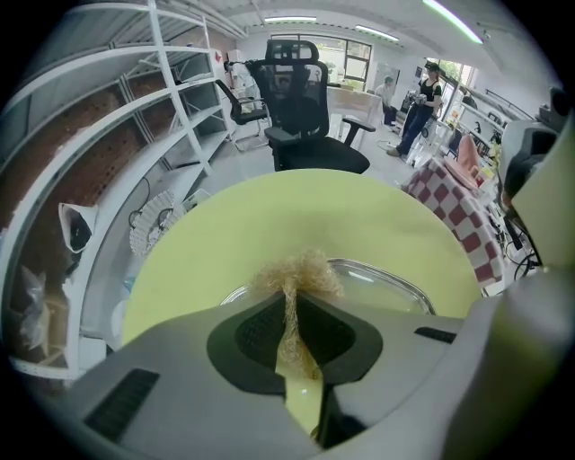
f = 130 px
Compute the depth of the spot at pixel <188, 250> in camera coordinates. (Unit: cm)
16.7
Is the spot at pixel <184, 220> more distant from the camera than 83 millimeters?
yes
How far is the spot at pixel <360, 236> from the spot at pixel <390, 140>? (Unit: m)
3.428
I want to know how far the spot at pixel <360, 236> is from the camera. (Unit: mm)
173
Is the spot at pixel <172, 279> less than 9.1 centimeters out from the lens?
no
